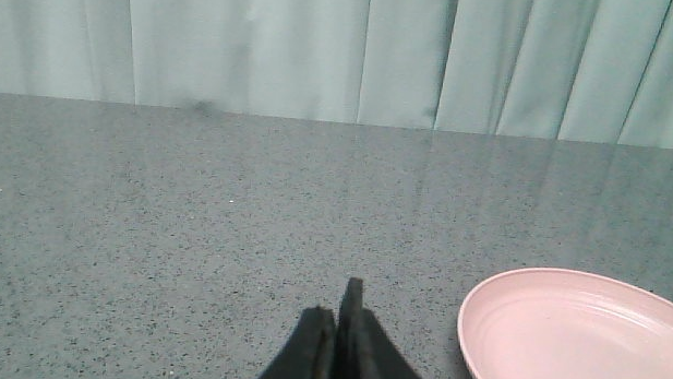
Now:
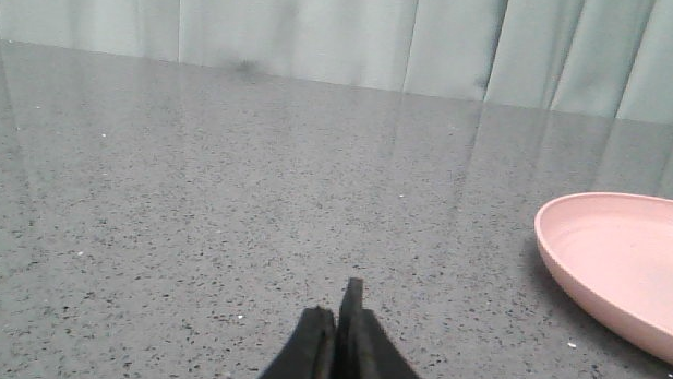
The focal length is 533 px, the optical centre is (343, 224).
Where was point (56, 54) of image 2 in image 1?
[11, 102]
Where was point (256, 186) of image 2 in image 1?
[214, 273]
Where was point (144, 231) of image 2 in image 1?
[110, 346]
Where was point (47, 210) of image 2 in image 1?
[19, 329]
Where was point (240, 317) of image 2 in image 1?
out of view
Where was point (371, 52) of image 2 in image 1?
[324, 86]
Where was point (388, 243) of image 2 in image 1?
hidden
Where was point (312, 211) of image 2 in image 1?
[265, 301]
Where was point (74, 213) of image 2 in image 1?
[45, 331]
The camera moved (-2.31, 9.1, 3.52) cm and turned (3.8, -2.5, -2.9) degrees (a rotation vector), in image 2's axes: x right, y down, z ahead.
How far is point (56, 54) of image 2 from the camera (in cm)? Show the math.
Same point in image 1: (11, 102)
Lens distortion: small
Corrected for the turn = (11, 102) rotated by (-3.8, 2.5, 2.9) degrees = (52, 126)
Shift in y = 126 - 54 = 72 px
Pixels from centre = 126 - 224 = -98 px
Depth = (focal length × move down - pixels from centre × move ahead) / shift = (533 × 9.1 - (-98) × 3.52) / 72 = (4850.3 - (-344.96)) / 72 = 5195.26 / 72 = 72.2 cm
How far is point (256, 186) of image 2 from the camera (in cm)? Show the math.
Same point in image 1: (214, 273)
Lens distortion: small
Corrected for the turn = (214, 273) rotated by (-3.8, 2.5, 2.9) degrees = (234, 302)
Shift in y = 302 - 186 = 116 px
Pixels from centre = 302 - 224 = 78 px
Depth = (focal length × move down - pixels from centre × move ahead) / shift = (533 × 9.1 - 78 × 3.52) / 116 = (4850.3 - 274.56) / 116 = 4575.74 / 116 = 39.4 cm
